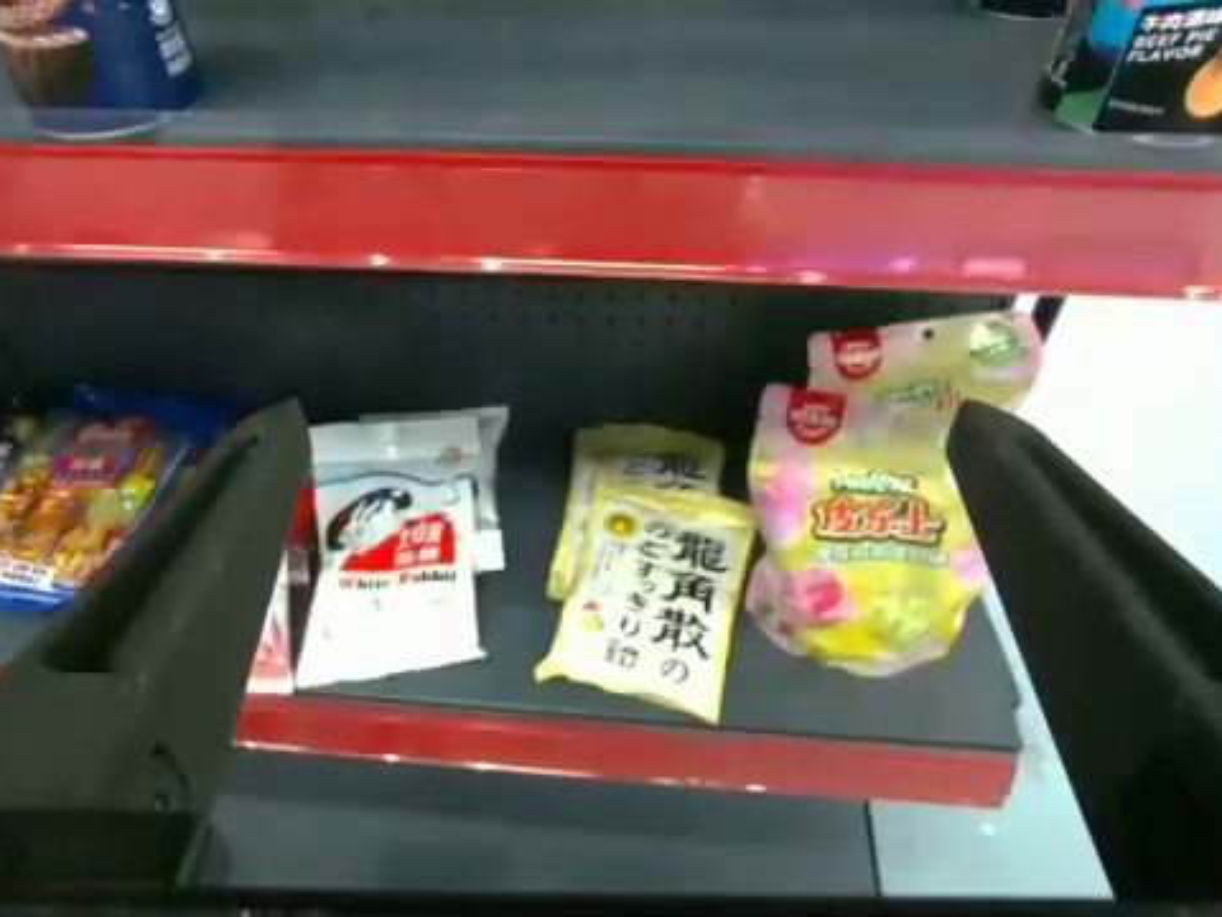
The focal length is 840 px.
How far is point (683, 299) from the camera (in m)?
0.680
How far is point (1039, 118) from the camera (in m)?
0.295
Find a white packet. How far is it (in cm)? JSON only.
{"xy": [395, 467], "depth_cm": 69.1}
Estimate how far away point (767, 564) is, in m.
0.604
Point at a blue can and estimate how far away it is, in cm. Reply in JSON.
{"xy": [100, 59], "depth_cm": 27.7}
